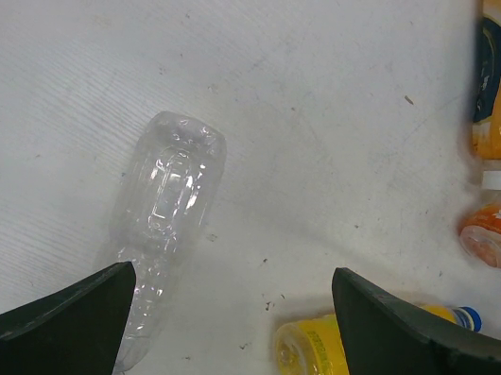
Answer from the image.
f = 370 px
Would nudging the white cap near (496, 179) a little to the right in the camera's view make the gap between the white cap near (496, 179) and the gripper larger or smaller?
larger
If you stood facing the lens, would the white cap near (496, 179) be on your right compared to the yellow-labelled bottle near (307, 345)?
no
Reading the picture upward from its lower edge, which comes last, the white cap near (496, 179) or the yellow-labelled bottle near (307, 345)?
the white cap
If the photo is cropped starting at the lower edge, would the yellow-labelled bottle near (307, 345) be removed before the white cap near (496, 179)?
yes
